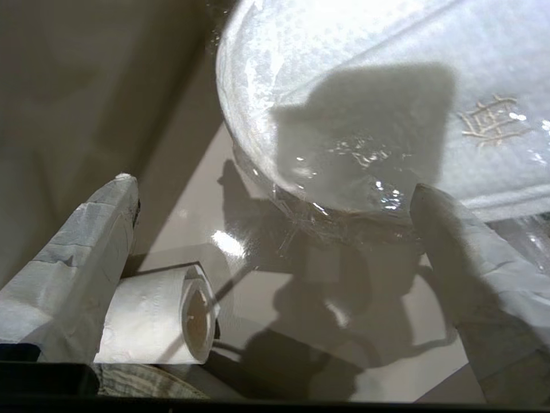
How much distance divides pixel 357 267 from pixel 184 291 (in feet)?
0.397

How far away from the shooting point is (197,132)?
0.248 meters

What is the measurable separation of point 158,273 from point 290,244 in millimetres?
102

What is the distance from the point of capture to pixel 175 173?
26.2 centimetres

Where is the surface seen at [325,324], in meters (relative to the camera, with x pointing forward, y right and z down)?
(0.280, 0.037, 0.088)

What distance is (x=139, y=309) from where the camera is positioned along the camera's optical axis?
25.1cm

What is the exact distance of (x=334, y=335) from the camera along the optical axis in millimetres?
282

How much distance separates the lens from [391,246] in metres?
0.248

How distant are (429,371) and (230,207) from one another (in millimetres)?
187

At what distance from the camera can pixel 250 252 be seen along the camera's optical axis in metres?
0.272

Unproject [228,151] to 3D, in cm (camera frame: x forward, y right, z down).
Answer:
(24.6, -3.1, -3.7)

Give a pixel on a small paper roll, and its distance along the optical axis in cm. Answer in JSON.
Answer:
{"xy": [156, 321], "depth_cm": 24.5}

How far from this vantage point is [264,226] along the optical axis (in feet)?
0.858

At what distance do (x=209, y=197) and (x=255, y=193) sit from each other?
3.4 cm

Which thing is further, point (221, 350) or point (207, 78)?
point (221, 350)

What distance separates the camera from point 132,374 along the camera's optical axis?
0.924 feet
